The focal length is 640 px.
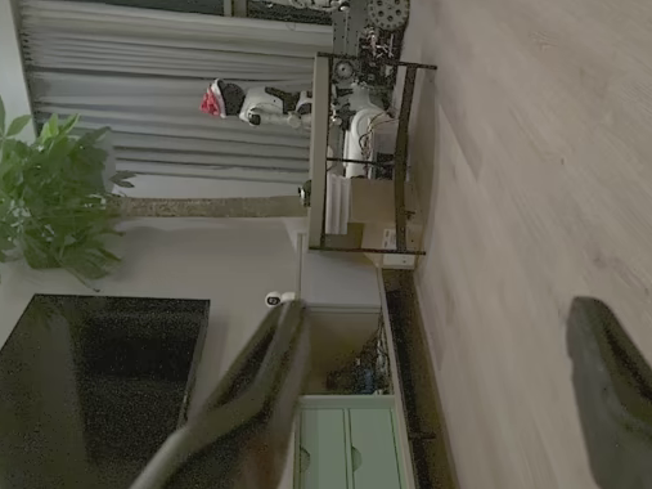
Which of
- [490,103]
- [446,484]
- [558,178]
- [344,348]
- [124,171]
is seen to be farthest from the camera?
[124,171]

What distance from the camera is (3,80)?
3.939 meters

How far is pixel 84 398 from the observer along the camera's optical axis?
7.862ft

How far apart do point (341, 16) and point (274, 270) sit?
1295 millimetres

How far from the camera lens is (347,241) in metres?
2.493

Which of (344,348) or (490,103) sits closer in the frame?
(490,103)

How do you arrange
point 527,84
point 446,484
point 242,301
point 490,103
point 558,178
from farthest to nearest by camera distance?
point 242,301
point 446,484
point 490,103
point 527,84
point 558,178

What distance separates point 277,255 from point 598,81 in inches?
90.74

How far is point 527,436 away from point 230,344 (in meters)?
1.564

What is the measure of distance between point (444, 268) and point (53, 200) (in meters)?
2.057

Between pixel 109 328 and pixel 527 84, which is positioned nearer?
pixel 527 84

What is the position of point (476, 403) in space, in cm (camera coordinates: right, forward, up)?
(40.9, 171.9, -43.2)

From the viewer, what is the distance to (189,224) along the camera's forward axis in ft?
11.189

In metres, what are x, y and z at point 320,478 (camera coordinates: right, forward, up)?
(-0.006, 1.801, -0.634)

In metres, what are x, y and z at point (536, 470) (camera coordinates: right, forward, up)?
(0.428, 1.274, -0.460)

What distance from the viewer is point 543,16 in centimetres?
125.7

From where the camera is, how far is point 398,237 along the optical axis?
2.408 metres

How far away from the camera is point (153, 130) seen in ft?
12.827

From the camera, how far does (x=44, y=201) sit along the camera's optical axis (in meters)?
3.276

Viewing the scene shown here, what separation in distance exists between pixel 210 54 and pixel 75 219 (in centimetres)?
117.1

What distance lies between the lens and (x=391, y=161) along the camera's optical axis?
283.7 centimetres

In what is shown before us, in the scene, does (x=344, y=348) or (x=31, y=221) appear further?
(x=31, y=221)

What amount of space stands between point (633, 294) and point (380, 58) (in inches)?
98.01
